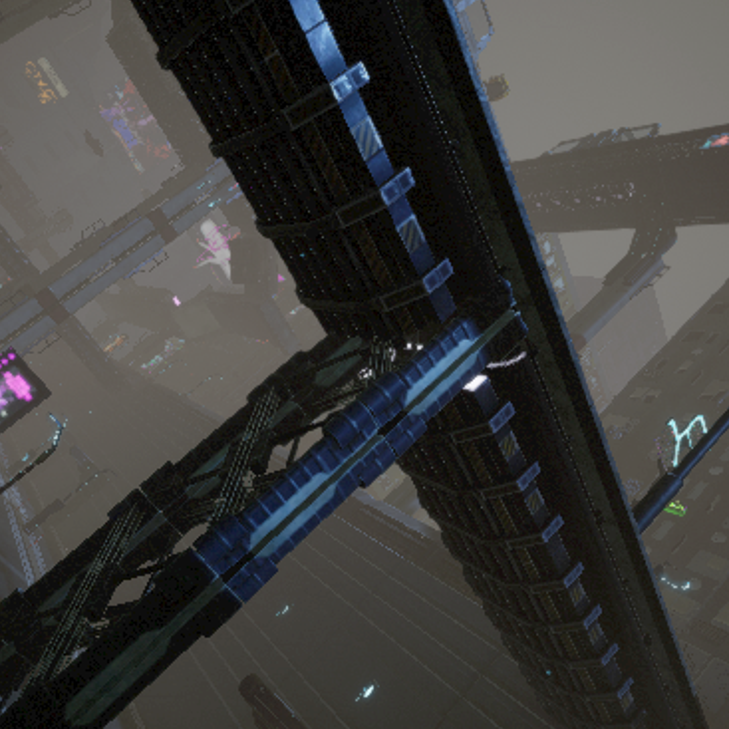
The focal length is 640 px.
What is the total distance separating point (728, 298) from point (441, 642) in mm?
35500

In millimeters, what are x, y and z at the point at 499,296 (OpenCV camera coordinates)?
(1979, -942, 9900)

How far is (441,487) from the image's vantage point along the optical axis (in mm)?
11574

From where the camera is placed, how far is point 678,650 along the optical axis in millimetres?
13312

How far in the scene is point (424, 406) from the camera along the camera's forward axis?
371 inches

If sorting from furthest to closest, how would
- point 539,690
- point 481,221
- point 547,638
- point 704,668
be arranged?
point 704,668, point 539,690, point 547,638, point 481,221

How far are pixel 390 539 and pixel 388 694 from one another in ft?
25.3

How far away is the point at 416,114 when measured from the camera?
8.45 m

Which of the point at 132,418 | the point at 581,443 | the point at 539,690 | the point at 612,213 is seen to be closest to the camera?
the point at 581,443

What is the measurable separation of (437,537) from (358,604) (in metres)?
4.45

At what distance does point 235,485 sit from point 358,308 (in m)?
3.14

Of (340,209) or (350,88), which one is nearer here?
(350,88)

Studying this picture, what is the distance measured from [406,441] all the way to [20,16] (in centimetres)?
5148

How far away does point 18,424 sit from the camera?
67012mm

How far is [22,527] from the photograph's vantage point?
32473 millimetres

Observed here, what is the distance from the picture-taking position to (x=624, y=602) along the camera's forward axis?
12.9 m

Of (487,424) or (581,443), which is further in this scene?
(581,443)

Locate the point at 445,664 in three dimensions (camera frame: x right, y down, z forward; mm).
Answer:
(2647, 9821, 19903)

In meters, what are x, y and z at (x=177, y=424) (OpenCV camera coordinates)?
(-14.14, 4.61, 46.74)

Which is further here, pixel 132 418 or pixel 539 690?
pixel 132 418

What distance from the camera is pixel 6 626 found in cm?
860

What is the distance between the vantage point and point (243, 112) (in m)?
8.58

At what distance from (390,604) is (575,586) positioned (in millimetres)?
12421
